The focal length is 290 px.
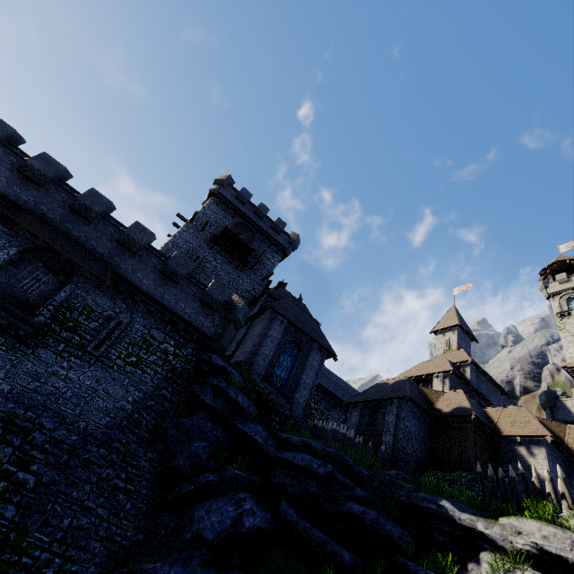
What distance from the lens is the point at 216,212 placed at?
2994cm

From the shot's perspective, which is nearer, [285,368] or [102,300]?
[102,300]

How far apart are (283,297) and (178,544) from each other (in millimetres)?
18788

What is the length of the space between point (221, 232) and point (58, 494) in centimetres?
2083

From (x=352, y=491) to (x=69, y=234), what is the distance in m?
19.8

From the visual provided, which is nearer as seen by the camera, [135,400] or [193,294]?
[135,400]

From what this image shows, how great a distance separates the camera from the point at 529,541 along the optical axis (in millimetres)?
10438

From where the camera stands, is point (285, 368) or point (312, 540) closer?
point (312, 540)

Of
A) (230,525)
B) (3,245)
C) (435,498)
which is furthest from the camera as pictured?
(3,245)

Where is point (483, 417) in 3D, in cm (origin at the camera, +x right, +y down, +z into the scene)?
(1493, 990, 2177)

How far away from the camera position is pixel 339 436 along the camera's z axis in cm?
1870

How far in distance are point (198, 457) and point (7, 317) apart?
11.1 meters

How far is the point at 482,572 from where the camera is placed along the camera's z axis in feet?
35.9

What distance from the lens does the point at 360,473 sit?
1440 cm

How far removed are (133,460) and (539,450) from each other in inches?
964

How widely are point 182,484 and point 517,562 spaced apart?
1385cm

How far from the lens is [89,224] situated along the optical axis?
16.8 meters

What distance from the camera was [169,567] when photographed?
10867 millimetres

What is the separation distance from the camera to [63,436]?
12.8 m

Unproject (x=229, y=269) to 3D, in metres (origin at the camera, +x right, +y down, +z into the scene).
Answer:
(-5.66, -1.71, 28.08)

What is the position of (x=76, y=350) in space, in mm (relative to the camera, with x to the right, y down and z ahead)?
(-10677, 3210, 14570)

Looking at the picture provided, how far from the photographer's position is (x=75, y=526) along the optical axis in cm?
1177

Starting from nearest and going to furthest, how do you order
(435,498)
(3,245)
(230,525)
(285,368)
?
(230,525) → (435,498) → (3,245) → (285,368)
